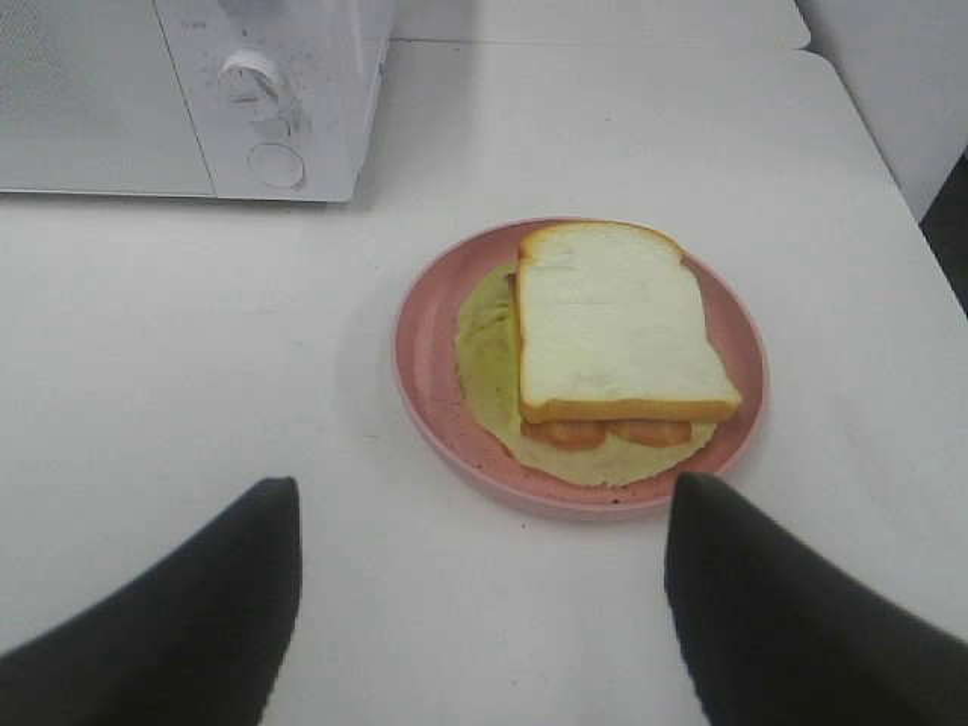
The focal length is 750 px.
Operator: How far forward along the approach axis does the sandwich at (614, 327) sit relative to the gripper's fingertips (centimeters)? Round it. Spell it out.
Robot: twenty-seven centimetres
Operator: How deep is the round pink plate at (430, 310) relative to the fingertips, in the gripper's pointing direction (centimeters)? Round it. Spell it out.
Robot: thirty-four centimetres
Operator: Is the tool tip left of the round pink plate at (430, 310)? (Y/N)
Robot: N
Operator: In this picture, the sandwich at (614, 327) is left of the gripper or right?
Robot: right
